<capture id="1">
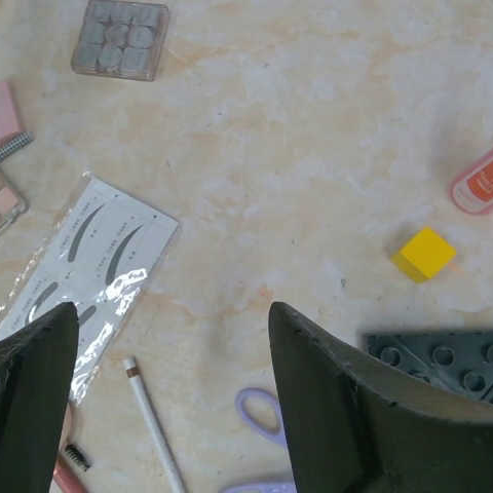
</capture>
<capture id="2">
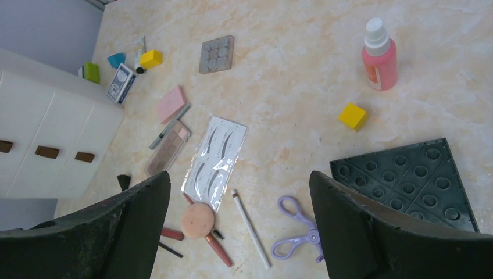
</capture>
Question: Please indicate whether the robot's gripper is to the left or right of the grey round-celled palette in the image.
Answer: left

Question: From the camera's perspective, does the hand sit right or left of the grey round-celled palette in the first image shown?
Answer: right

